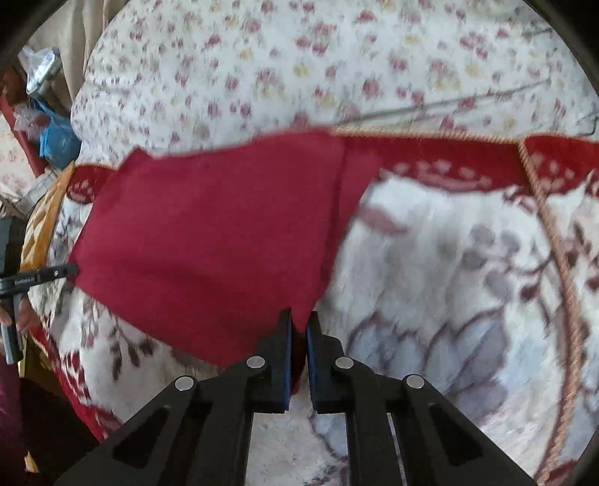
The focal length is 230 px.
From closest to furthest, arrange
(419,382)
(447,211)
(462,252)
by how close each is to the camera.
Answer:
(419,382)
(462,252)
(447,211)

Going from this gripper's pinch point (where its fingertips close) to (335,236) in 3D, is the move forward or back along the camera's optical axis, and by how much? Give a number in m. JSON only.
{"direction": "forward", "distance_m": 0.044}

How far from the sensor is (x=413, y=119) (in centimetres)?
25.0

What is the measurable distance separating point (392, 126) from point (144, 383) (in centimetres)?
42.0

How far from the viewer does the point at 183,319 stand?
0.503 feet

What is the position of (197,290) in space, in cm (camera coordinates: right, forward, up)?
(-7.4, 16.1, -2.5)

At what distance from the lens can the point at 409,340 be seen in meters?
0.124

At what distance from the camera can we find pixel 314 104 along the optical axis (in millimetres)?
282

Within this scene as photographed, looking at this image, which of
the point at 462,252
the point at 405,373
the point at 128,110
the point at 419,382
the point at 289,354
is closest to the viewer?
the point at 419,382

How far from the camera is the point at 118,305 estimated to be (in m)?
0.173

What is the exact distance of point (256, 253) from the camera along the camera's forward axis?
6.51 inches

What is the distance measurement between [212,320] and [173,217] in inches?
4.73

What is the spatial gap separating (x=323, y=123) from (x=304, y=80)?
75mm

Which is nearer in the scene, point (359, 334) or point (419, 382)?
point (419, 382)

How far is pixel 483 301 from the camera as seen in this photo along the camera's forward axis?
0.119 meters

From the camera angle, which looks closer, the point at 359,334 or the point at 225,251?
the point at 359,334

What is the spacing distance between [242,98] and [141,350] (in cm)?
37.5

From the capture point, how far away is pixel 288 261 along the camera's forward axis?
6.23 inches

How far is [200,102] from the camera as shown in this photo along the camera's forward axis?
320mm

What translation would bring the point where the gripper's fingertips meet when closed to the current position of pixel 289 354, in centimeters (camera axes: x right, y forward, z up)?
(-0.3, -4.3, -0.2)

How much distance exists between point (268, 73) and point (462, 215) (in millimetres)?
329

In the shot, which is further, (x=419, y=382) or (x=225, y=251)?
(x=225, y=251)

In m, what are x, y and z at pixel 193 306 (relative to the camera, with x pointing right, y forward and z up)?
(-0.075, 0.156, -0.036)

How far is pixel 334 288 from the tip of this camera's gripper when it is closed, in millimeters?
39

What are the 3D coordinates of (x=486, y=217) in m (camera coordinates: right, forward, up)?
(0.182, 0.160, 0.039)

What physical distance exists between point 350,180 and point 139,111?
519 millimetres

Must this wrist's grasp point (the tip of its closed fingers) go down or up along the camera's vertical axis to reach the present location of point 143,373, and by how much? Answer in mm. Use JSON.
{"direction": "down", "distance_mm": 66}
